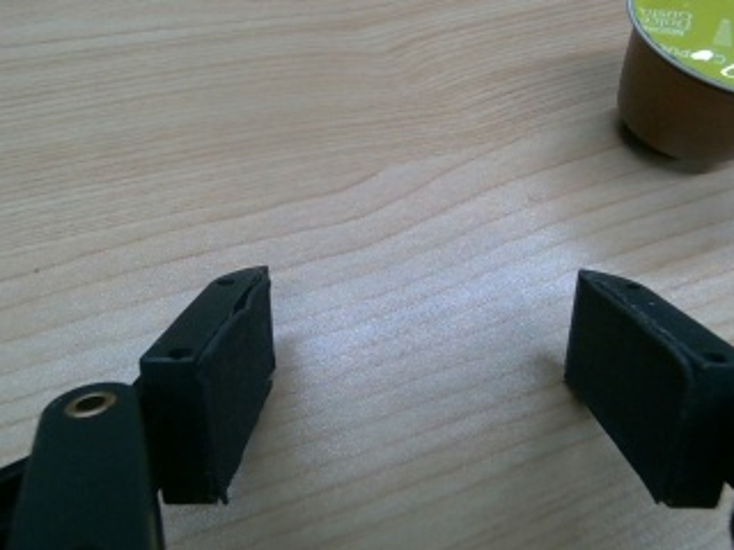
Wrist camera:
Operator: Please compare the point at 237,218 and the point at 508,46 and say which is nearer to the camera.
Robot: The point at 237,218
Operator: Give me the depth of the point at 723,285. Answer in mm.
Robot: ~118 mm
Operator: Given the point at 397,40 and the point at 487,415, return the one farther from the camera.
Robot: The point at 397,40
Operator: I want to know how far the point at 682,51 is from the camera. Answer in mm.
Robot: ~104 mm
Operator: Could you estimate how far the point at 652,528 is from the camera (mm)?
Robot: ~92 mm
